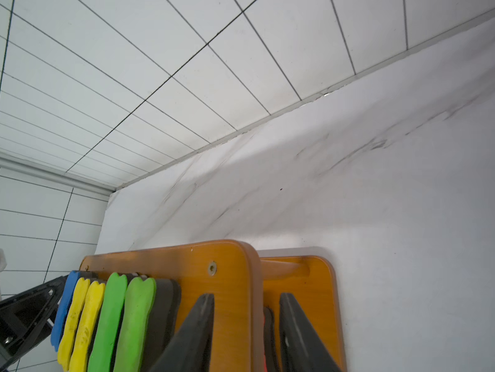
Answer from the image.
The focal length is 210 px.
<question>Q: lateral offset of the green eraser at <141, 290> from the end effector's fingertips. Report lengths in mm. Answer in JSON. Count right as positive.</question>
<answer>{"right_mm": -70}</answer>
<question>How far should the end effector advance along its axis to be level with the green eraser at <141, 290> (mm)? Answer in JSON.</question>
<answer>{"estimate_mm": 32}</answer>
